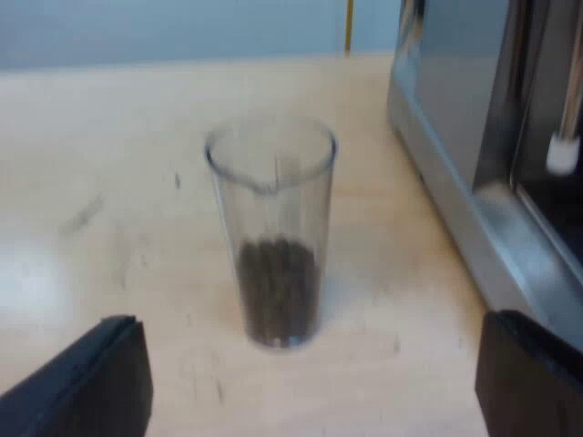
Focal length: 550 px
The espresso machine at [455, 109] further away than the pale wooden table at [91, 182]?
No

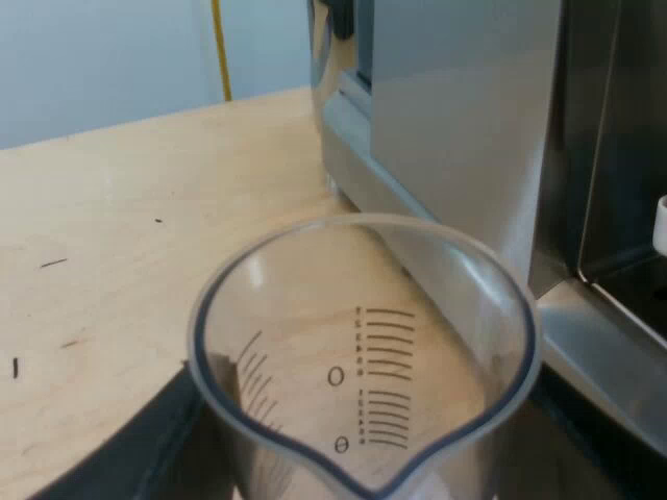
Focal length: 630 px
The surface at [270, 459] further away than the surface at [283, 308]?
No

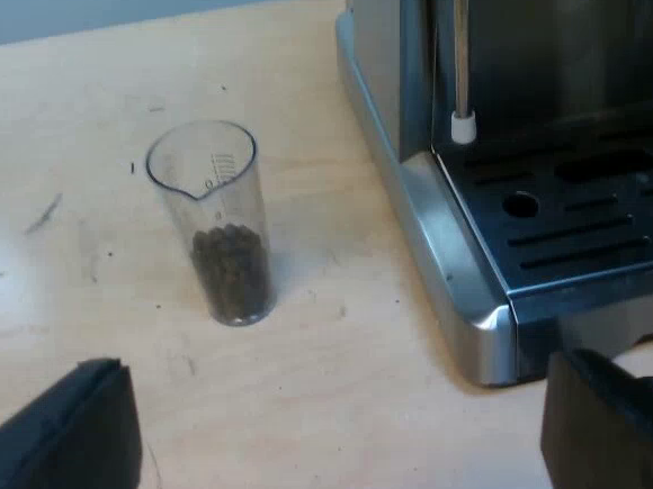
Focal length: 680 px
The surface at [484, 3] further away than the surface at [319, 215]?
No

